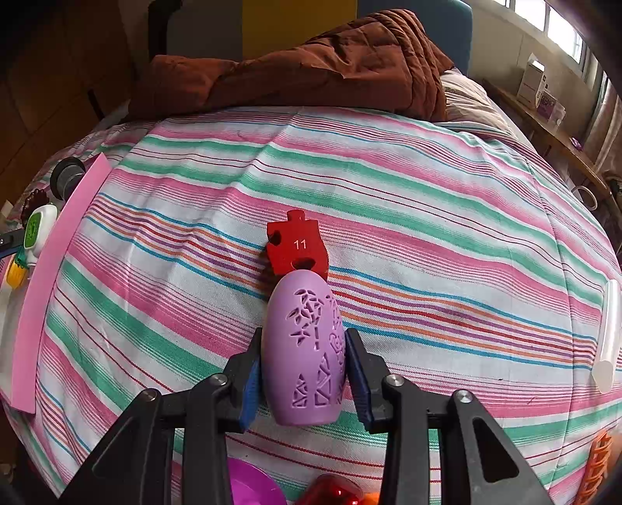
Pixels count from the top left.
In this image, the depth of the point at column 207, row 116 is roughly 252 millimetres.
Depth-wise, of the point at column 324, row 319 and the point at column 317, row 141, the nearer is the point at column 324, row 319.
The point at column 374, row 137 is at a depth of 212 millimetres.
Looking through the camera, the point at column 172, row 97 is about 230 millimetres away.
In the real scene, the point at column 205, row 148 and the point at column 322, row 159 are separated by 122 millimetres, point to point.
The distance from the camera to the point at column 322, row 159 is 193 millimetres.
